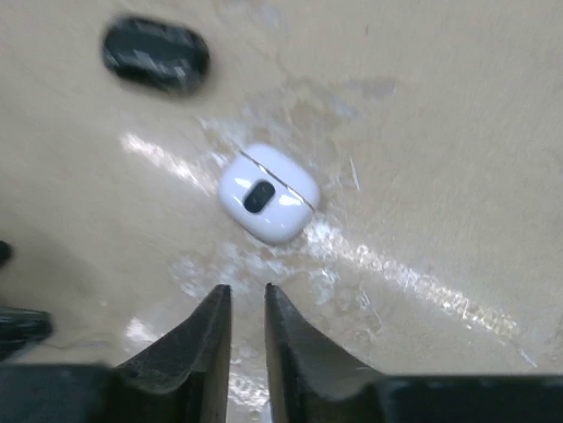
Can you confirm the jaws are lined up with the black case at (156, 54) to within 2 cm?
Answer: Nope.
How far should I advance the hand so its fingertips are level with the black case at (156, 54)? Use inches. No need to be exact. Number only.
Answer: 6
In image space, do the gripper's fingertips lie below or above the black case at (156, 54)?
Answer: Below.
